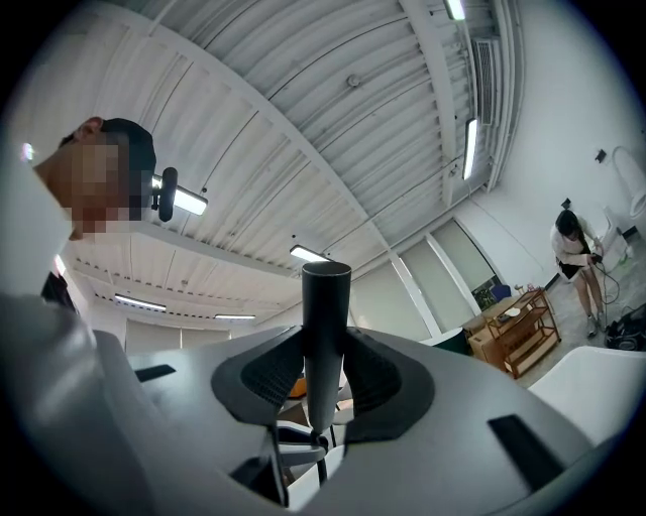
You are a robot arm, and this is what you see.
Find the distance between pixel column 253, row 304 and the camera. About 434.3 cm.
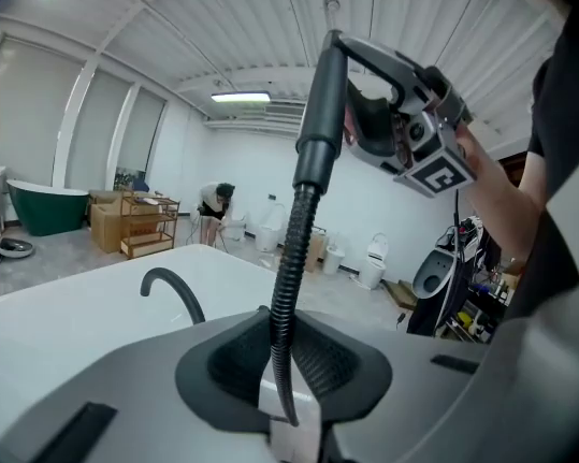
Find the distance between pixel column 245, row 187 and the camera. About 381.1 cm.
